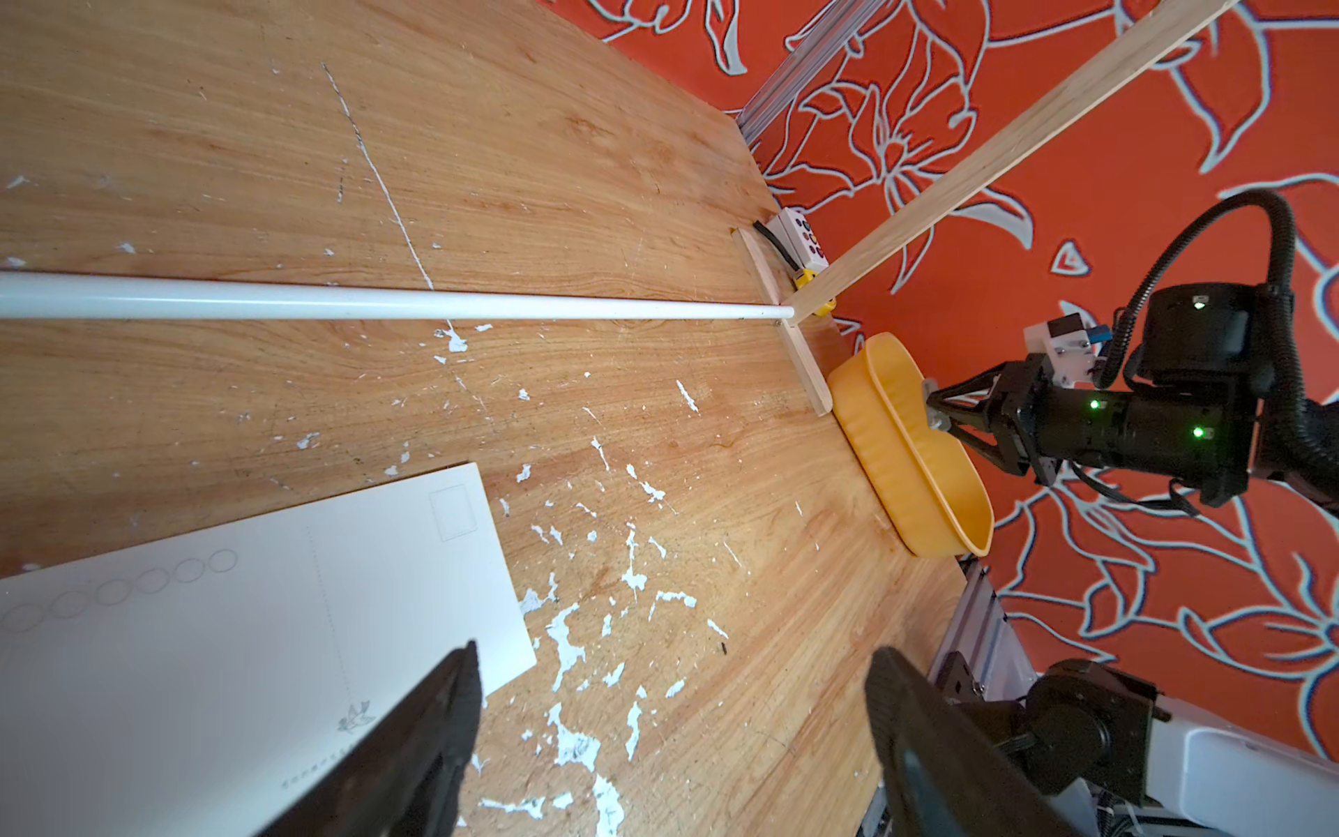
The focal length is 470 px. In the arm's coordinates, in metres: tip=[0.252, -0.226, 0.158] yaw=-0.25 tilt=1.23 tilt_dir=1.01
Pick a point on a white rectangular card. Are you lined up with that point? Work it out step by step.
White rectangular card: pixel (206, 658)
Going straight down, the gripper lands at: (438, 724)
Offset right in the picture ≈ -0.076 m
Offset up in the picture ≈ 0.012 m
Picture right, in the arm's axes = (cos(yaw), sin(yaw)) = (cos(-0.25), sin(-0.25)) = (0.969, -0.247)
Picture up, in the arm's axes = (-sin(yaw), cos(yaw)) = (0.247, 0.969)
Move = offset right × picture right + offset up × picture up = -0.076 × (0.969, -0.247) + 0.012 × (0.247, 0.969) = (-0.071, 0.030) m
New position = tip + move = (0.252, -0.226) + (-0.071, 0.030) = (0.181, -0.196) m
Distance to move = √((-0.071)² + 0.030²) = 0.077 m
Lined up (within 0.02 m)? 0.077 ≥ 0.02, so no
